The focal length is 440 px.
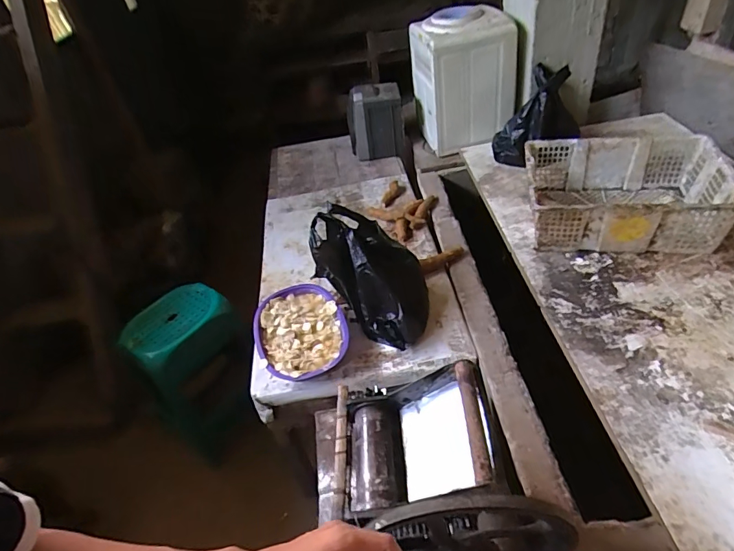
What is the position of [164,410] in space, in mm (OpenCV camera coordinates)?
(-757, 505, 1649)

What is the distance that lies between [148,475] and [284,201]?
3.669 feet

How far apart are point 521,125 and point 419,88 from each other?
1.694ft

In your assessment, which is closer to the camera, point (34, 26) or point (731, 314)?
point (731, 314)

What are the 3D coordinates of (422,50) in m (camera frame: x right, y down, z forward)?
(0.205, -0.839, 1.646)

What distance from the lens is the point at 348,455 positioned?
2.147 ft

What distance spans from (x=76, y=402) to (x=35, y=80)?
44.02 inches

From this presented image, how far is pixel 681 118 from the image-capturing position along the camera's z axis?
1595 mm

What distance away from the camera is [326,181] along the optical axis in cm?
181.3

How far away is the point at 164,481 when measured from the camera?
1.604 metres

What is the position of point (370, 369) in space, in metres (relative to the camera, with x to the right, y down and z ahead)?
(0.007, 0.222, 1.045)

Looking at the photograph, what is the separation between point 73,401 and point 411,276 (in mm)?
1395

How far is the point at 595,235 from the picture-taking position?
3.764 feet

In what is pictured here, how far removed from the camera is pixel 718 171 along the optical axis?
3.766 ft

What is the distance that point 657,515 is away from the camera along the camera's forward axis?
2.339 ft

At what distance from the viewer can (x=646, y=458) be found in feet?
2.555

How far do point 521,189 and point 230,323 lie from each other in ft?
3.481

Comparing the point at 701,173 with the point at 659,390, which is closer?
the point at 659,390

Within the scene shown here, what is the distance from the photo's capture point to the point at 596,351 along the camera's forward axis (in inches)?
37.66

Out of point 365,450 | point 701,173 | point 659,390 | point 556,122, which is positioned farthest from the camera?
point 556,122

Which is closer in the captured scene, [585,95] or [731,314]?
[731,314]

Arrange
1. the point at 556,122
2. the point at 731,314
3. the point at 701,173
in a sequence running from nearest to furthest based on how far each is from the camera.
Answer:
the point at 731,314
the point at 701,173
the point at 556,122

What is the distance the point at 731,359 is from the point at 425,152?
118.3 cm
